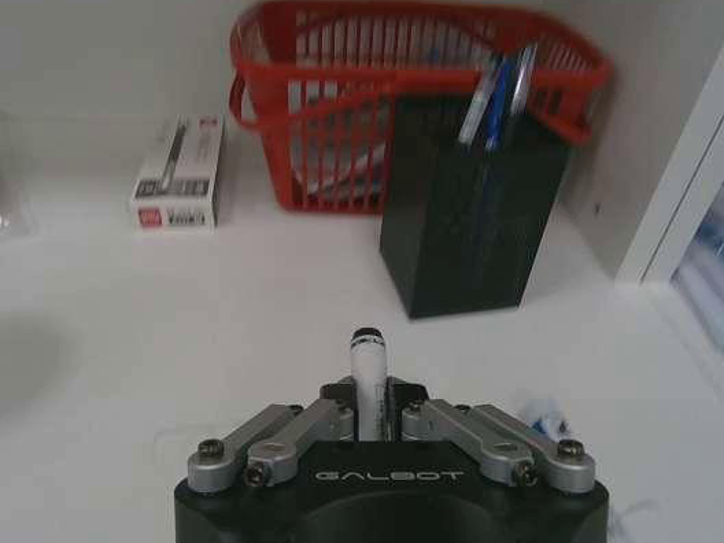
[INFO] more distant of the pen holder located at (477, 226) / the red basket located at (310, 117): red basket
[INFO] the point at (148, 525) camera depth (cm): 21.3
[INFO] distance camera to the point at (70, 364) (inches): 10.8
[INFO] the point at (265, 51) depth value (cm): 43.3
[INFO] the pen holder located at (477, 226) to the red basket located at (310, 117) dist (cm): 12.4
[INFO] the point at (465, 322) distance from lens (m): 0.319
